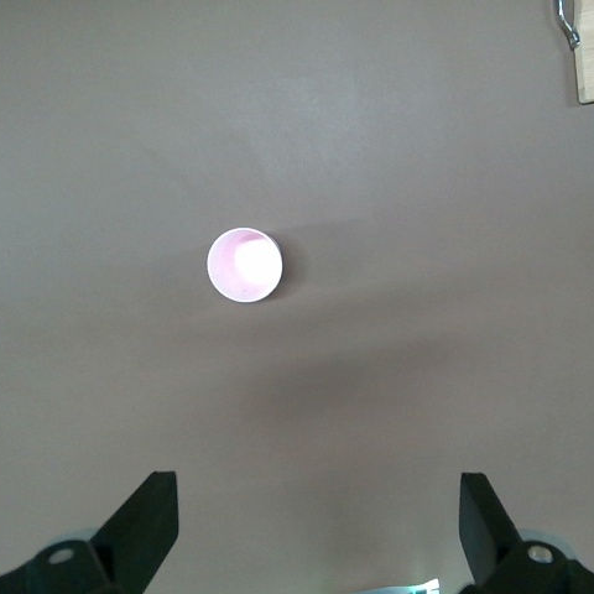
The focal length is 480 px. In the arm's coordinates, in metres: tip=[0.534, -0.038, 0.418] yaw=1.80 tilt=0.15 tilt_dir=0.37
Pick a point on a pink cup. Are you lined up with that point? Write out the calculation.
Pink cup: pixel (245, 265)
Where the gripper would land: (334, 271)
Gap right in the picture ≈ -0.104 m
Gap up in the picture ≈ 0.011 m
Picture right, in the arm's axes = (cos(yaw), sin(yaw)) = (cos(1.80), sin(1.80)) = (-0.227, 0.974)
Picture up, in the arm's axes = (-sin(yaw), cos(yaw)) = (-0.974, -0.227)
Move = gap right · picture right + gap up · picture up = -0.104 · (-0.227, 0.974) + 0.011 · (-0.974, -0.227) = (0.013, -0.104) m
Target = tip + move = (0.534, -0.038) + (0.013, -0.104) = (0.547, -0.142) m
Length of the move = √(0.013² + (-0.104)²) = 0.105 m
Lined up (within 0.02 m)? 0.105 ≥ 0.02, so no
